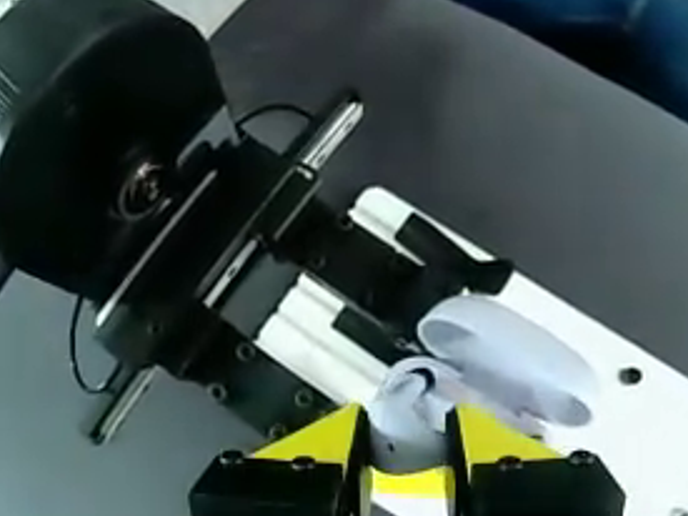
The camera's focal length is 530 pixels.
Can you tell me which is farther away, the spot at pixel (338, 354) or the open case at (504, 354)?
Measured from the camera, the farther of the spot at pixel (338, 354) and the open case at (504, 354) is the spot at pixel (338, 354).
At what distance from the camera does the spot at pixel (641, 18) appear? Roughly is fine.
The distance from the camera to the spot at pixel (641, 18) is 610 mm.
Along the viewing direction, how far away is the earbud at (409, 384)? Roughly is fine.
The estimated depth of the earbud at (409, 384) from the camera is 119 mm.
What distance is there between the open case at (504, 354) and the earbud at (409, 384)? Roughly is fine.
As the crow flies, the open case at (504, 354) to the earbud at (409, 384) is 23 mm.
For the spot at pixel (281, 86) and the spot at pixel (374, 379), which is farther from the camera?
Between the spot at pixel (281, 86) and the spot at pixel (374, 379), the one lying at greater depth is the spot at pixel (281, 86).
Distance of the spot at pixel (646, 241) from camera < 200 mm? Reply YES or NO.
NO
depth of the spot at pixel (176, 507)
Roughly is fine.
The spot at pixel (176, 507) sits 294 mm from the camera.
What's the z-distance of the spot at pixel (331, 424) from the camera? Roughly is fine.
The distance between the lens and the spot at pixel (331, 424) is 106 mm.
